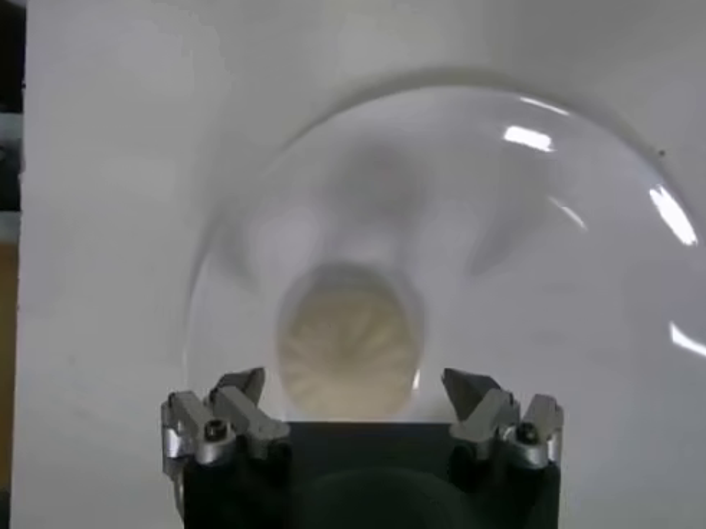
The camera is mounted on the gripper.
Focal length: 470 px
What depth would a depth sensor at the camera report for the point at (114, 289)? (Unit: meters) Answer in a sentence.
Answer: The point at (114, 289) sits about 0.285 m away.
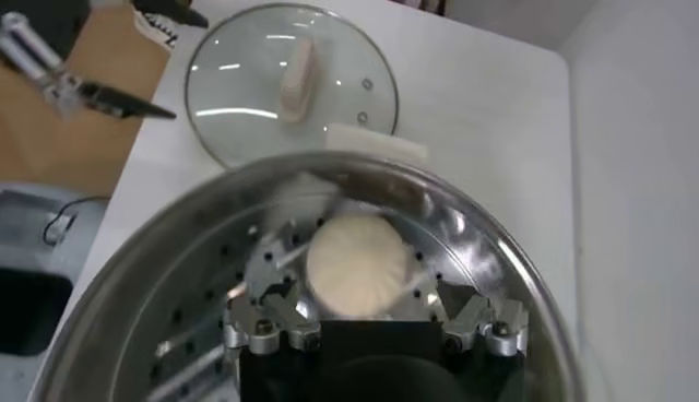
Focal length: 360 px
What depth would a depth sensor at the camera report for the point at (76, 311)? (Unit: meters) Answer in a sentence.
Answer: The point at (76, 311) sits about 0.180 m away.
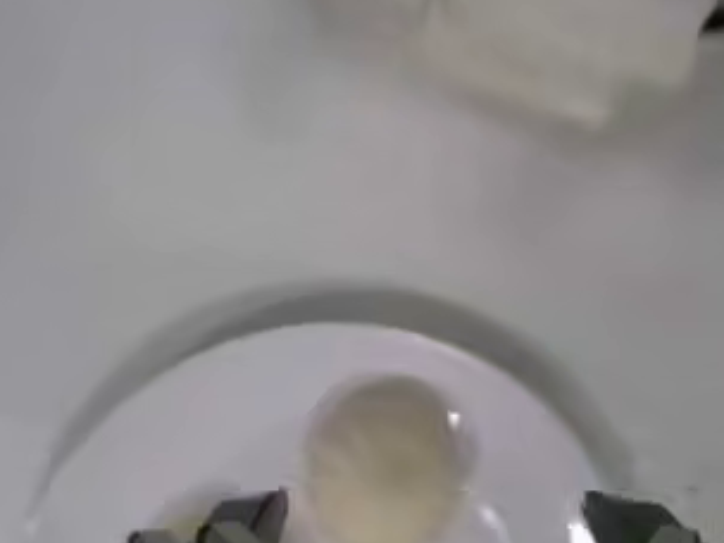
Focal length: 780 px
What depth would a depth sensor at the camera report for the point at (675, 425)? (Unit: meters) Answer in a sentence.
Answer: The point at (675, 425) sits about 0.390 m away.
